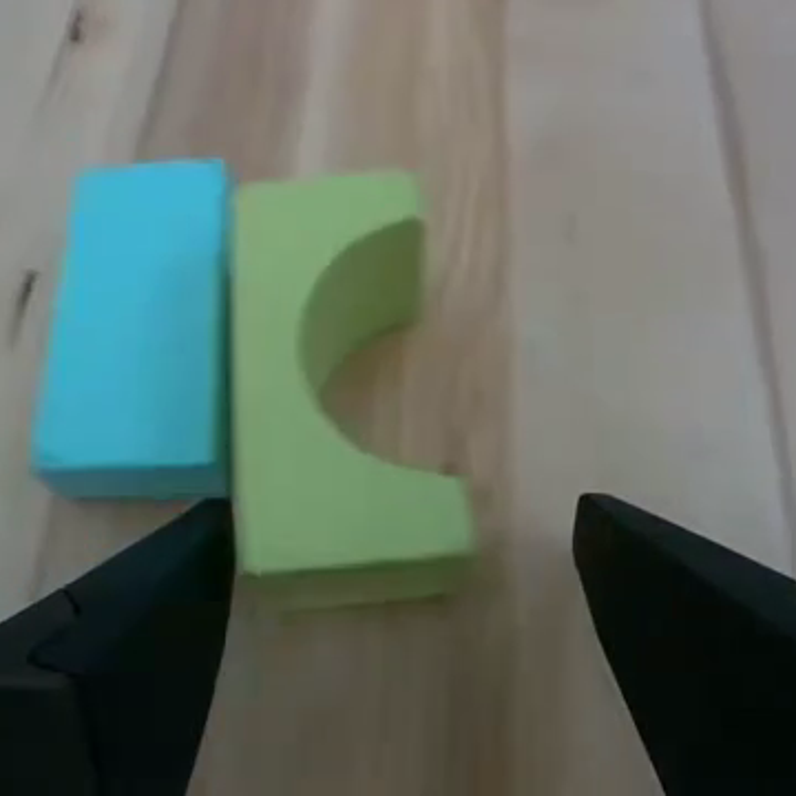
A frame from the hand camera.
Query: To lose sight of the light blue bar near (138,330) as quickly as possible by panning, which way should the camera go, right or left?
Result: right
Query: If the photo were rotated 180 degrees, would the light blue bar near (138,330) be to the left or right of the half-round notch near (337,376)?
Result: right
